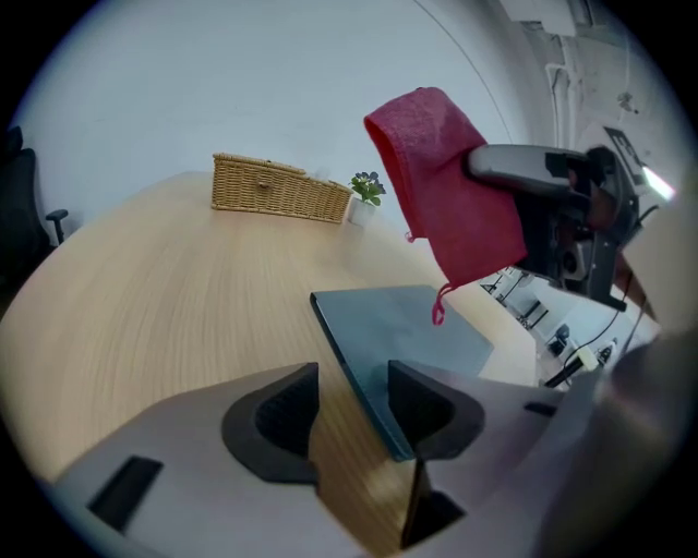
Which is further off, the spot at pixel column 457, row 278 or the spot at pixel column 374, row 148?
the spot at pixel column 374, row 148

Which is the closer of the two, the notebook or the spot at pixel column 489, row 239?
the spot at pixel column 489, row 239

